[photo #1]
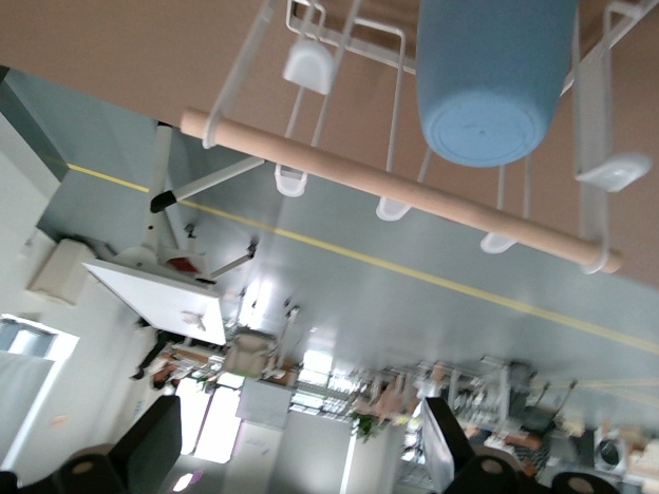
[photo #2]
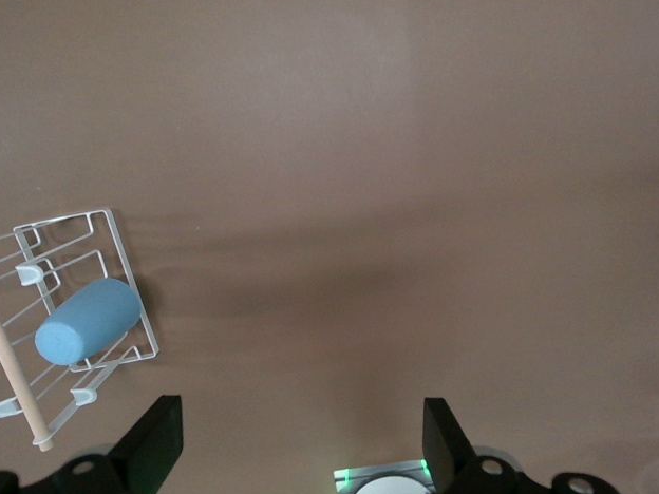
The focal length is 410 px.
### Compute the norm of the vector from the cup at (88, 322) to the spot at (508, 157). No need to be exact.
About 0.56 m

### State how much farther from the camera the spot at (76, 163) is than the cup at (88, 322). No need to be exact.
About 0.07 m

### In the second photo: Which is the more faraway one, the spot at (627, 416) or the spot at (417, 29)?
The spot at (627, 416)

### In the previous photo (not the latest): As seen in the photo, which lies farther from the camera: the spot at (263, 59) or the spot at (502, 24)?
The spot at (263, 59)

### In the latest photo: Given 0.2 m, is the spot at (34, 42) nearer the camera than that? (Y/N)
N

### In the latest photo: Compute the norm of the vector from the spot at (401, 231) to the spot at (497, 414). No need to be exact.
About 0.35 m

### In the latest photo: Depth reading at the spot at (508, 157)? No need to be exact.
About 0.55 m

